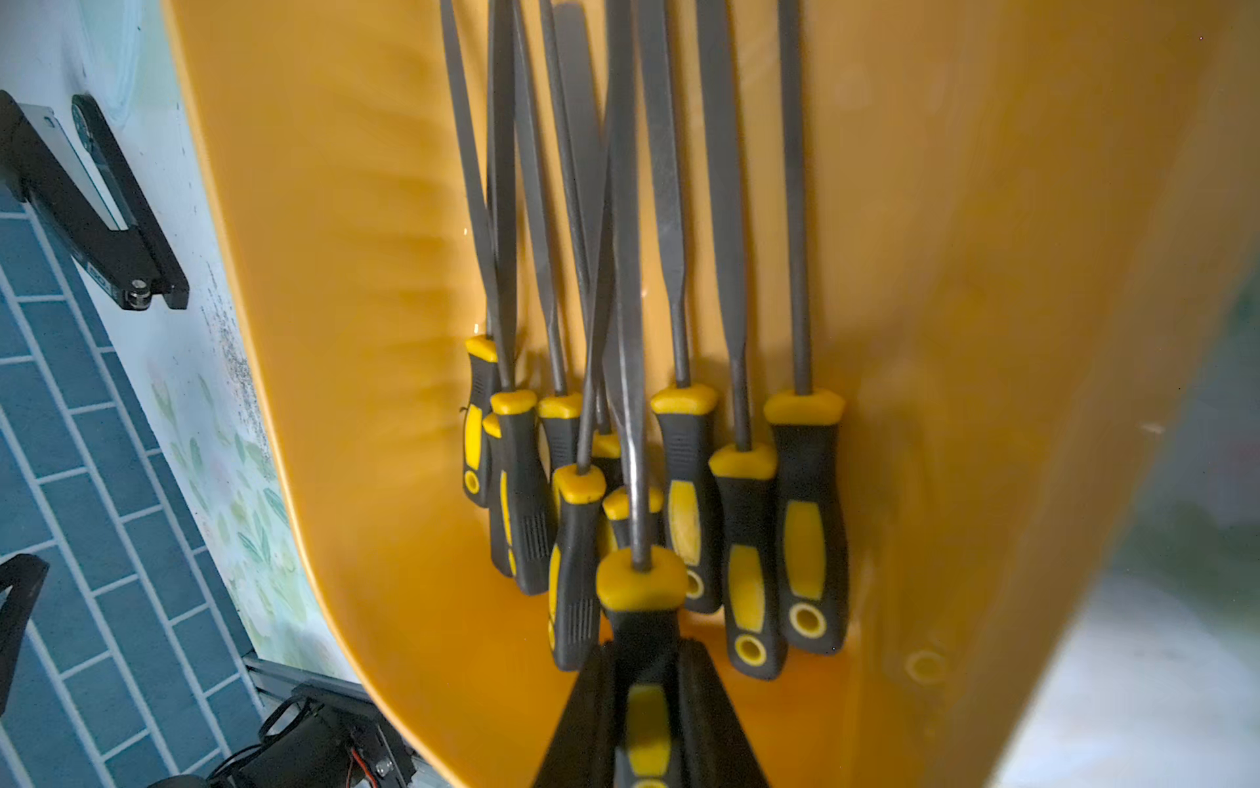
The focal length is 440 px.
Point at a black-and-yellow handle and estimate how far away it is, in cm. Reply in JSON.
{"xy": [811, 543], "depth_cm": 9.8}
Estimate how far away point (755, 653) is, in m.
0.112
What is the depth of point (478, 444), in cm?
15.4
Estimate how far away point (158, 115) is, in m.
0.266
